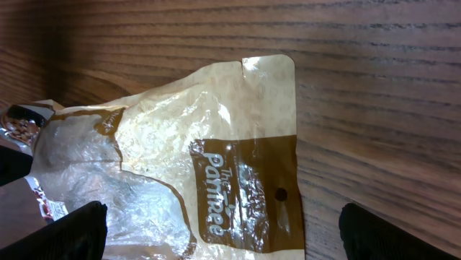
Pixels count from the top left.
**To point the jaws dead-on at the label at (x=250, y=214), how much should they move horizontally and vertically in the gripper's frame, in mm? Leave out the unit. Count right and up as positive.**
+13, -33

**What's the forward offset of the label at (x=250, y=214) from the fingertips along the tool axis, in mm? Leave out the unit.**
34

